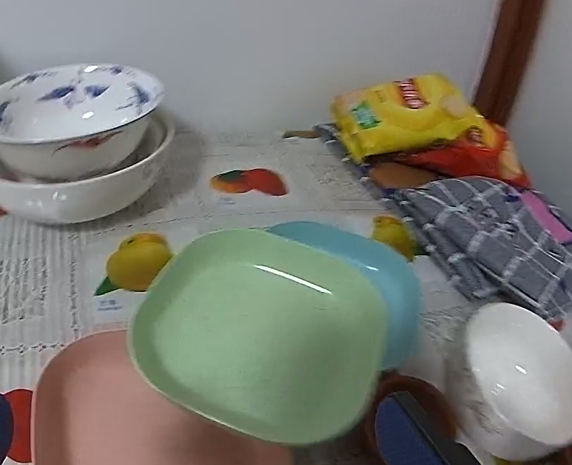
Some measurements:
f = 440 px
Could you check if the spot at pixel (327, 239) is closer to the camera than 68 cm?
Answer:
yep
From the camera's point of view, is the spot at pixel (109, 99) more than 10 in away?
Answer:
yep
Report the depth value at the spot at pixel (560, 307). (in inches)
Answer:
The spot at pixel (560, 307) appears at a camera distance of 15.8 in.
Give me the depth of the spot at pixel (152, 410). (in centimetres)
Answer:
The camera is separated from the spot at pixel (152, 410) by 24.3 cm.
